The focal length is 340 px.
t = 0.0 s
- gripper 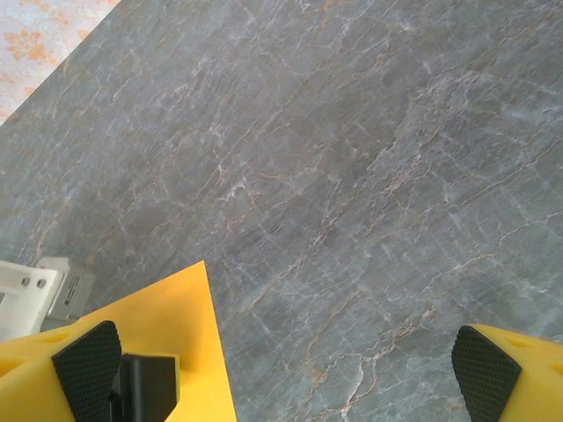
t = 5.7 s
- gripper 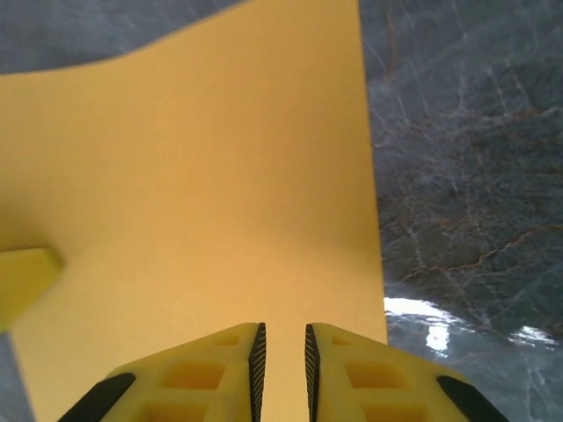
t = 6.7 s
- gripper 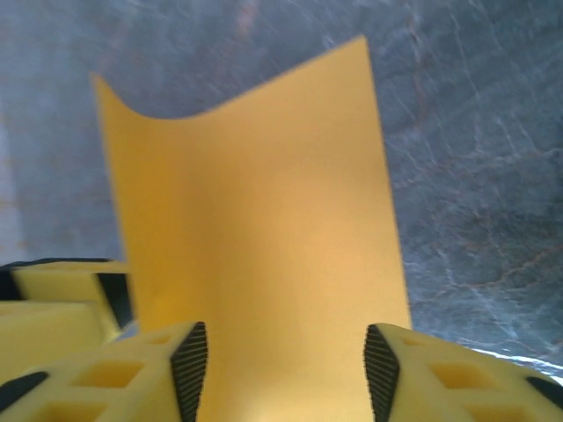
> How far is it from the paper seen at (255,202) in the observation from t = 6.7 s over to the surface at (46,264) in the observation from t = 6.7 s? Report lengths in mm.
The distance is about 107mm.
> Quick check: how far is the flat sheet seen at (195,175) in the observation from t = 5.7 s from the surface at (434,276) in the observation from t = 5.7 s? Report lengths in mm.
Around 97mm.
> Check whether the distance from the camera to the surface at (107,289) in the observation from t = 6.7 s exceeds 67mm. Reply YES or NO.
YES
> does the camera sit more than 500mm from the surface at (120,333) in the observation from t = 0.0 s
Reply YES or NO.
NO
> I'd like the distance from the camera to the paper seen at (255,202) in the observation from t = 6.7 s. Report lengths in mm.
Around 175mm.
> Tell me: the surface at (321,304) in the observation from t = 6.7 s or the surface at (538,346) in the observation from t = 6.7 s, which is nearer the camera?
The surface at (538,346) in the observation from t = 6.7 s, it seems.
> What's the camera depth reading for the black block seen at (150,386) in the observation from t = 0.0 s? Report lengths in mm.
About 236mm from the camera.
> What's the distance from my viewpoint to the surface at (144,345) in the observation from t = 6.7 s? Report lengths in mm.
74mm or so.
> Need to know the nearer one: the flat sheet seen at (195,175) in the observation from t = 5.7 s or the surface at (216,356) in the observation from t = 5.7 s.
The surface at (216,356) in the observation from t = 5.7 s is closer to the camera.
